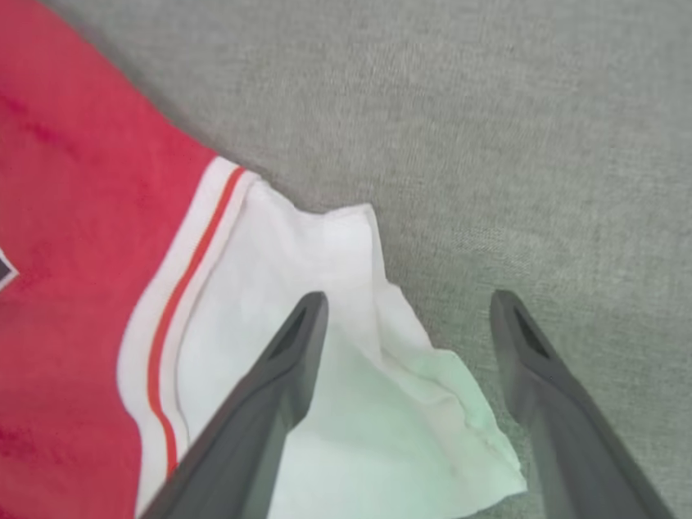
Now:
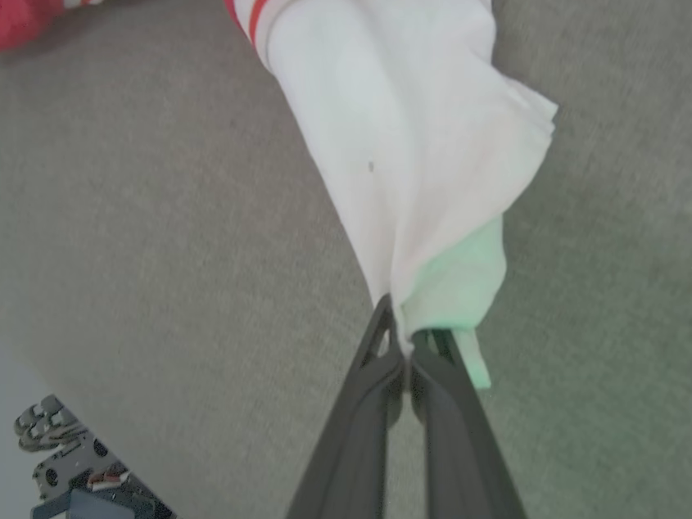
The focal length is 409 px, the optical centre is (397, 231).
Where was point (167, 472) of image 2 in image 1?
out of view
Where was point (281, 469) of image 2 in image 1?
out of view
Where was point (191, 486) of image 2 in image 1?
out of view
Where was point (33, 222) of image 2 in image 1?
out of view
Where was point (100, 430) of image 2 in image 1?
out of view
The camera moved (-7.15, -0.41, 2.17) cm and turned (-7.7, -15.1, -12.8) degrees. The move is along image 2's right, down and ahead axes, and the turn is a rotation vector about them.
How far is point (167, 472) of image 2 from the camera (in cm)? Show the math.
Match in image 1: out of view, so can't triangulate
Estimated depth: about 19.3 cm
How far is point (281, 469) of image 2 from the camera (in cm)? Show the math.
Match in image 1: out of view, so can't triangulate
Estimated depth: about 17.2 cm
